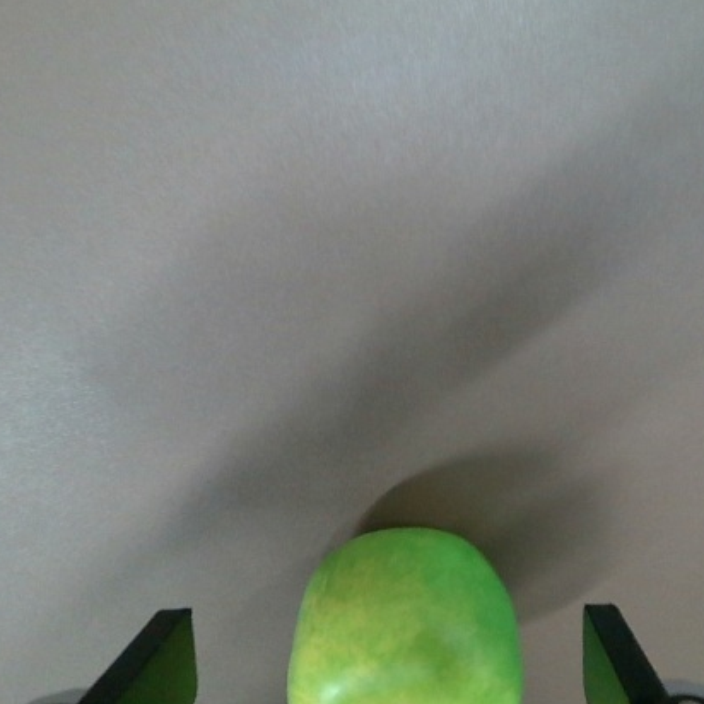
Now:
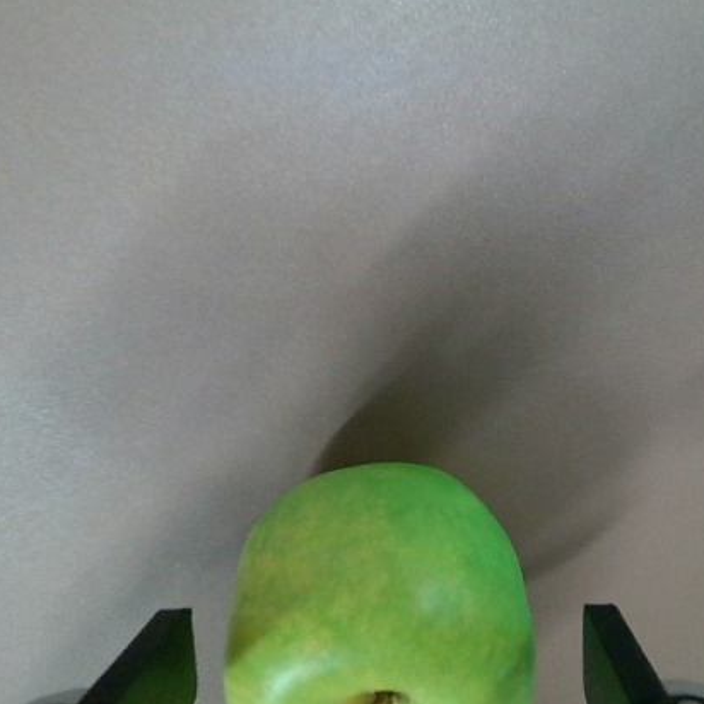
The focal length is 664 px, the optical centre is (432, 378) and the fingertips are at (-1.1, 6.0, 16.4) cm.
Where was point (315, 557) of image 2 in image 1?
[368, 606]
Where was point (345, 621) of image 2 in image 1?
[388, 656]
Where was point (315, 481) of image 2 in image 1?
[366, 538]
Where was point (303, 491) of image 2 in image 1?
[357, 548]
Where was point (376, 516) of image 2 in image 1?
[415, 579]
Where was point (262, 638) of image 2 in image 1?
[325, 661]
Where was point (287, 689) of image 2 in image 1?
[340, 700]
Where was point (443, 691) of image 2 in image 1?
out of view
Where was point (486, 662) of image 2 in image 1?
[485, 695]
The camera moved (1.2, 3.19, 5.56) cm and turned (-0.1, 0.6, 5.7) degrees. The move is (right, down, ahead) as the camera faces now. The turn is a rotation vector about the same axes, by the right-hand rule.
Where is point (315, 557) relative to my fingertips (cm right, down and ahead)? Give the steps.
Same point in image 1: (368, 606)
Lens distortion: small
Without the rotation = (368, 606) rotated by (0.1, -0.6, -5.7) degrees = (384, 610)
Disparity in x = 384 - 315 = 69 px
Pixels from centre = 384 - 432 = -48 px
Depth = (focal length · move right - pixels from centre · move ahead) / disparity = (664 · 1.2 - (-48) · 5.56) / 69 = (796.8 - (-266.88)) / 69 = 1063.68 / 69 = 15.4 cm
Right of the camera = (x - centre x) · depth / focal length = (315 - 432) · 15.4 / 664 = -2.7 cm
Down from the camera = (y - centre y) · depth / focal length = (557 - 378) · 15.4 / 664 = 4.2 cm
Offset = (right, down, depth) - fingertips = (-2.7, 4.2, 15.4) - (-1.1, 6.0, 16.4) = (-1.6, -1.8, -1.0) cm
Would closing now pinch that exact spot? no
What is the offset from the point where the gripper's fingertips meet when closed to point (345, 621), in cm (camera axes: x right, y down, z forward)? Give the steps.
Same point in image 1: (388, 656)
Lens distortion: small
Without the rotation = (388, 656) rotated by (0.1, -0.6, -5.7) degrees = (409, 658)
Disparity in x = 409 - 345 = 64 px
Pixels from centre = 409 - 432 = -23 px
Depth = (focal length · move right - pixels from centre · move ahead) / disparity = (664 · 1.2 - (-23) · 5.56) / 64 = (796.8 - (-127.88)) / 64 = 924.68 / 64 = 14.4 cm
Right of the camera = (x - centre x) · depth / focal length = (345 - 432) · 14.4 / 664 = -1.9 cm
Down from the camera = (y - centre y) · depth / focal length = (621 - 378) · 14.4 / 664 = 5.3 cm
Offset = (right, down, depth) - fingertips = (-1.9, 5.3, 14.4) - (-1.1, 6.0, 16.4) = (-0.8, -0.7, -2.0) cm
Would closing now pinch that exact spot? yes
